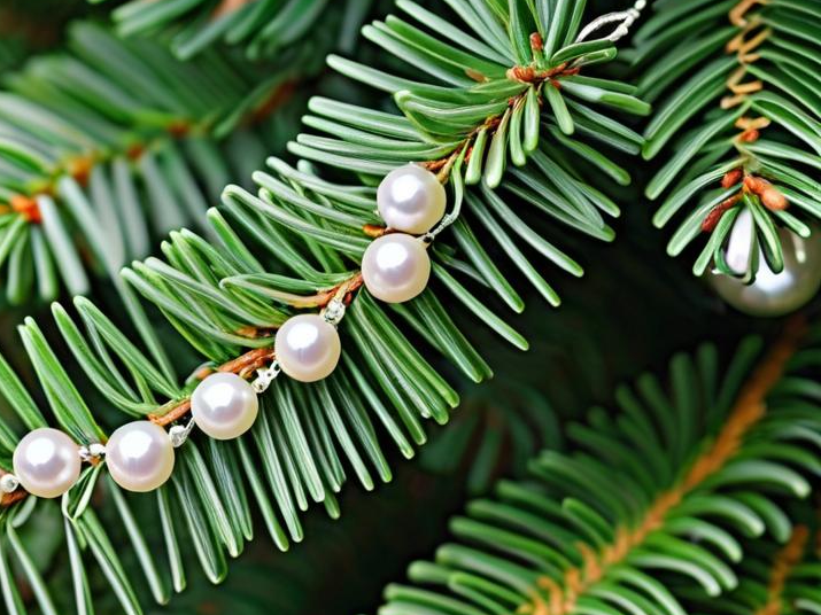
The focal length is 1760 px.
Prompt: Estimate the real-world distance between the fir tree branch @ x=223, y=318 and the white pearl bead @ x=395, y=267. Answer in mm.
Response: 27 millimetres

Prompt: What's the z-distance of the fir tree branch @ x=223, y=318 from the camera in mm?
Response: 255 millimetres

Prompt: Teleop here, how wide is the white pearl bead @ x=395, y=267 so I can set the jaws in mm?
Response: 10 millimetres

